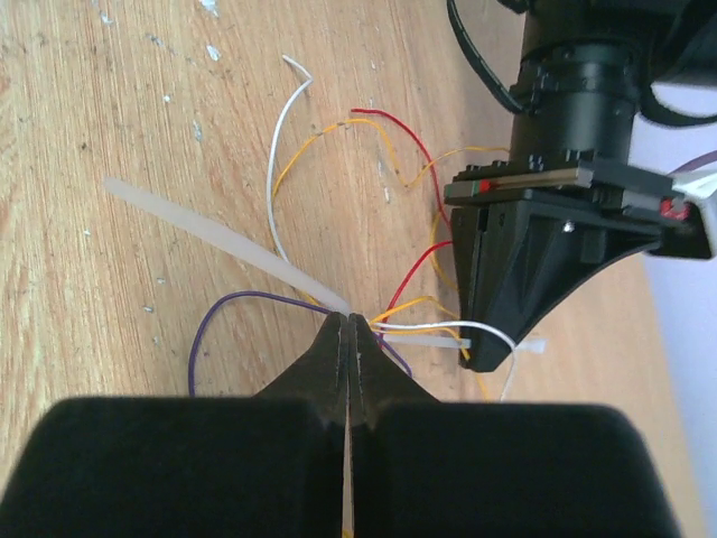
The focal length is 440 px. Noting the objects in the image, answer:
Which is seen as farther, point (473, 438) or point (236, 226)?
point (236, 226)

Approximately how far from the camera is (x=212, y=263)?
0.574 feet

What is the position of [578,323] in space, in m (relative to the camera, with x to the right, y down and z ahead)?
(0.185, 0.044, 0.372)

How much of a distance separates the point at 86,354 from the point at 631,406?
44.9cm

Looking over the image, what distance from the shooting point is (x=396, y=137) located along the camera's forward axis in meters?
0.261

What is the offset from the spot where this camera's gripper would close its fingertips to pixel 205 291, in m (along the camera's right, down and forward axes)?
(-0.055, -0.010, 0.022)

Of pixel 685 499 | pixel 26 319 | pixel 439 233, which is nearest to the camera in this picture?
pixel 26 319

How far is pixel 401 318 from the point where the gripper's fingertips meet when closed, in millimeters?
94

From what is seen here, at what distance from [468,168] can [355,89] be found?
78 mm

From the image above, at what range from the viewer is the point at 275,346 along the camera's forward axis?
187 millimetres

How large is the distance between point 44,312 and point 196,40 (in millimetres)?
126

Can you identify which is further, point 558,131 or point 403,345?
point 403,345

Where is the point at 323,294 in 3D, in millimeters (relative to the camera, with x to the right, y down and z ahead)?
(-18, 10, 202)

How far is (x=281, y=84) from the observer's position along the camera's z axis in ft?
0.697

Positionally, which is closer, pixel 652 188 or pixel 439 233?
pixel 652 188

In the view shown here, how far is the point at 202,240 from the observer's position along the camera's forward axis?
17.4 centimetres

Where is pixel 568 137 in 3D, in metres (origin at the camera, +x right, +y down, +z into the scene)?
(0.096, -0.063, 0.203)

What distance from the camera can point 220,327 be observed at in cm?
17.3

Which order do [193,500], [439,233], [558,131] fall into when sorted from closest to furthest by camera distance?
[193,500] < [558,131] < [439,233]

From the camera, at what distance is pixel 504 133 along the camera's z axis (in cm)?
34.6

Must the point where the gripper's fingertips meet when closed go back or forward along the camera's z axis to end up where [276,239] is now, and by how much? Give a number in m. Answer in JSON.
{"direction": "forward", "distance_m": 0.047}

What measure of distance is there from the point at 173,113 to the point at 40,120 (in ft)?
0.148

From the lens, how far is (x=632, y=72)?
0.203 m

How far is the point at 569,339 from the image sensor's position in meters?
0.357

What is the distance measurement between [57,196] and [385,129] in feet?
0.560

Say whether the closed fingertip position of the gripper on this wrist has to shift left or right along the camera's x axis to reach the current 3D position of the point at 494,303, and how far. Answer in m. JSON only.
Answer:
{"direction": "right", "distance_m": 0.067}

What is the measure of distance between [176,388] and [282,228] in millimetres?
81
